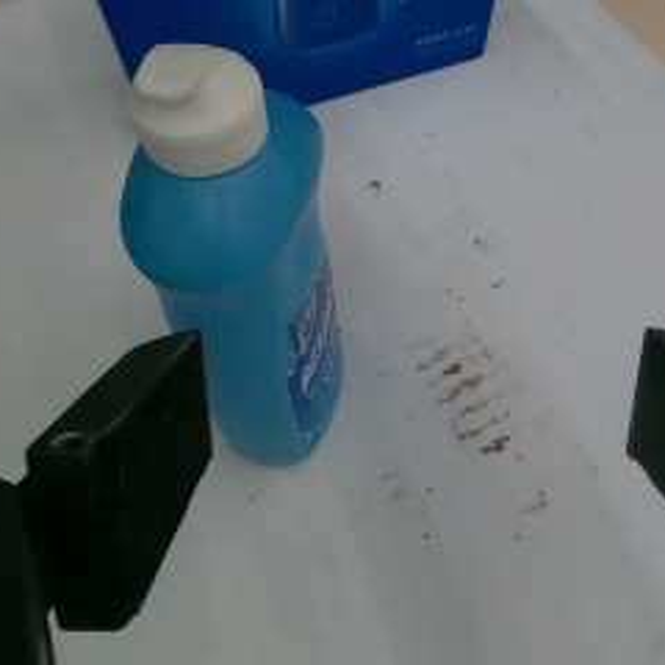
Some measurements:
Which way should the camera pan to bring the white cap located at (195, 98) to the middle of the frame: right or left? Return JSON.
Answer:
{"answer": "left"}
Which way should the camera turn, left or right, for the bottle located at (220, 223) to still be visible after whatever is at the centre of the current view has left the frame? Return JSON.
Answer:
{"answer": "left"}
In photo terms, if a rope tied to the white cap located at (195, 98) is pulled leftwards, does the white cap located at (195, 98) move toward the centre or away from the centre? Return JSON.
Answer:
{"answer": "away from the centre"}
